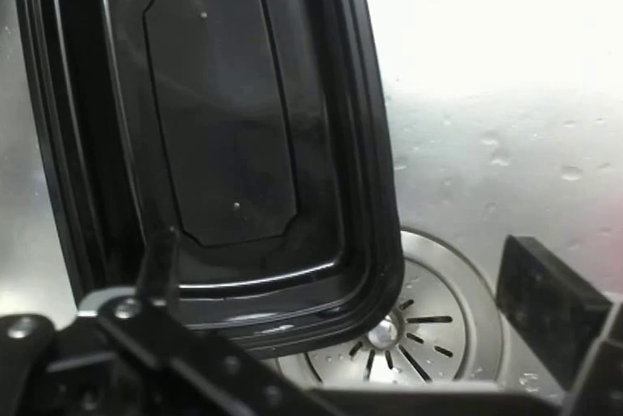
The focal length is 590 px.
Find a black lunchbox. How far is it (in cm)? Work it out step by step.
Pixel: (226, 114)
Edges: (40, 141), (381, 88)
Apparent size = sqrt((381 - 40)^2 + (141 - 88)^2) = 345 px
Physical size ≈ 15.7 cm
Depth = focal length * physical size / apparent size = 590 * 15.7 / 345 = 26.8 cm
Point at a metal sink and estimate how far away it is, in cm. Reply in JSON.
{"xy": [541, 73], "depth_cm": 26.3}
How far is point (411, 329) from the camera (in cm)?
28.6
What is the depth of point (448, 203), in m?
0.277
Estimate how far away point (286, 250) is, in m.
0.290
